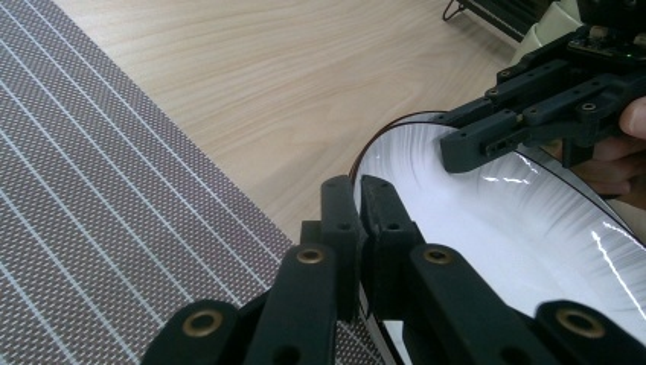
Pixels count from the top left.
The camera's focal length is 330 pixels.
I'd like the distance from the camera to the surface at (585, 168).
199 mm

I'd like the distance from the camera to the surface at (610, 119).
166 mm

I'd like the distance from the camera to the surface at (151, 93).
187 mm

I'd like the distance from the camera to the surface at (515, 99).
195 mm

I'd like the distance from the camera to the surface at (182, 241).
144 mm

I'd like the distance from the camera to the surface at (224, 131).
188 mm

